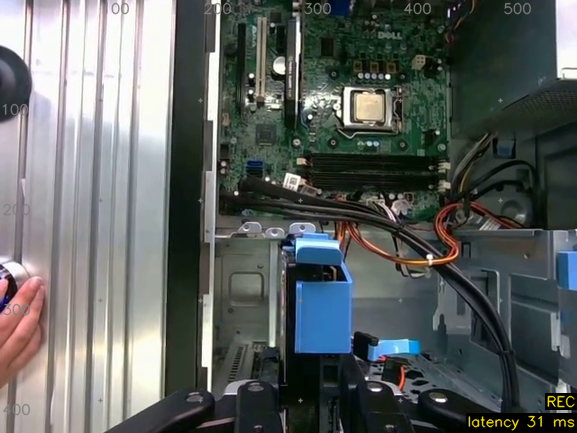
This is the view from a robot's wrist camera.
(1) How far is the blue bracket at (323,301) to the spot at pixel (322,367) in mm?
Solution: 25
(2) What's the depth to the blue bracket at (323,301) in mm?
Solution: 119
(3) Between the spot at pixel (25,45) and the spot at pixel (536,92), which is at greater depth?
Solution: spot at pixel (25,45)
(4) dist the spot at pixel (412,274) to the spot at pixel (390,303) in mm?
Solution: 56
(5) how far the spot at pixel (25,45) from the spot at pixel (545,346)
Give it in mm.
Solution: 561
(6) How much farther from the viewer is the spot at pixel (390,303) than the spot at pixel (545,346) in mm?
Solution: 147
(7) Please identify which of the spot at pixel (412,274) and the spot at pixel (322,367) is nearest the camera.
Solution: spot at pixel (322,367)
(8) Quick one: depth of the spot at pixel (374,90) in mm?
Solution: 380
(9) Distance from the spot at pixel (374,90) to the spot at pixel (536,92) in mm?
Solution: 153
